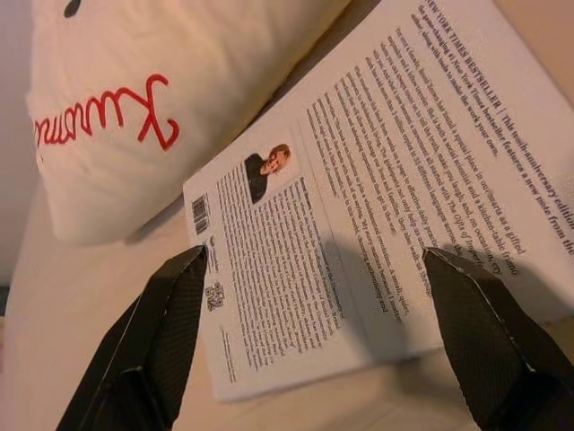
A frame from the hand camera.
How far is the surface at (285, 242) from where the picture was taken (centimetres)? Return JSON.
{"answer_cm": 17.4}

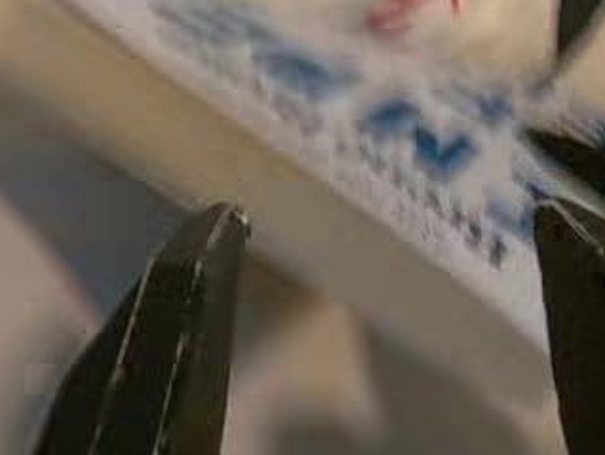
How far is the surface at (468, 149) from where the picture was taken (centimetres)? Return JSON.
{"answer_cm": 23.0}

